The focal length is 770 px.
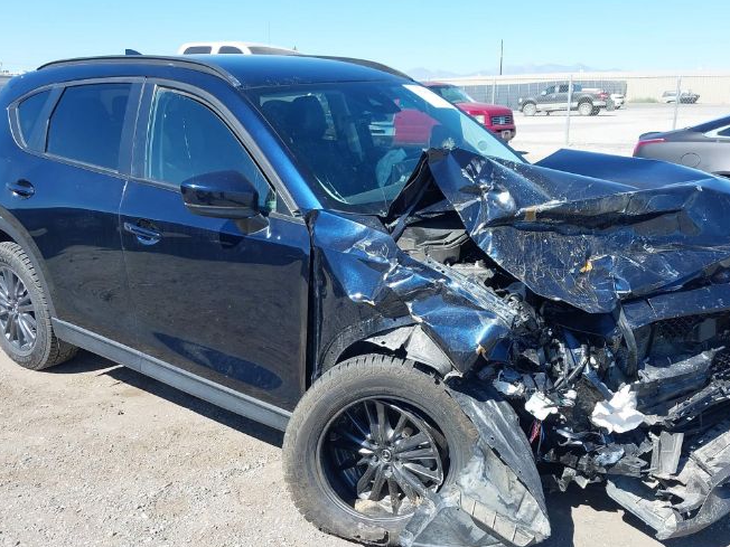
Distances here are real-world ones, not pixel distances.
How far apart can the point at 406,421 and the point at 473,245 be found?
31.9 inches

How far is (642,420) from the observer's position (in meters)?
2.80

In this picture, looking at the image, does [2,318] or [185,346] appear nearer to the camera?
[185,346]

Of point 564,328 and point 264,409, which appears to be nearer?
point 564,328

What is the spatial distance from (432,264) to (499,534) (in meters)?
1.07

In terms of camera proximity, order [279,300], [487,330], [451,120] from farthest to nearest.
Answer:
[451,120] > [279,300] > [487,330]

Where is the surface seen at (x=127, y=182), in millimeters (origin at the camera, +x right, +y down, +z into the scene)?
(-1211, -460, 3962)

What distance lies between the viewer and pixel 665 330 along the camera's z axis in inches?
117

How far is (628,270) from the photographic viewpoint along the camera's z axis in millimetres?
2904

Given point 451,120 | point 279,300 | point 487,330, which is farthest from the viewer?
point 451,120

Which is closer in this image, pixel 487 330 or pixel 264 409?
pixel 487 330

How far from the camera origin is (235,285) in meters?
3.49

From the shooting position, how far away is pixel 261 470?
3.87 meters

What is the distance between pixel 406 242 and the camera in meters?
3.33

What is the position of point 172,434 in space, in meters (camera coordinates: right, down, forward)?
(-1.07, 0.90, 4.29)

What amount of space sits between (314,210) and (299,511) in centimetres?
135

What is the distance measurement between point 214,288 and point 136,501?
3.59 ft

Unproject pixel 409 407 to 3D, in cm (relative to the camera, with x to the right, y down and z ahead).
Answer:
(18, 54, 308)

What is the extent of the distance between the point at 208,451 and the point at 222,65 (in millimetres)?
1994

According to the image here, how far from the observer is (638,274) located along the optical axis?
289cm

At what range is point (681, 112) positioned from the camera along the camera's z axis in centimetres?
3298

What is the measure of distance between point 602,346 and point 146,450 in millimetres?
2517

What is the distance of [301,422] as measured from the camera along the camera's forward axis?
127 inches
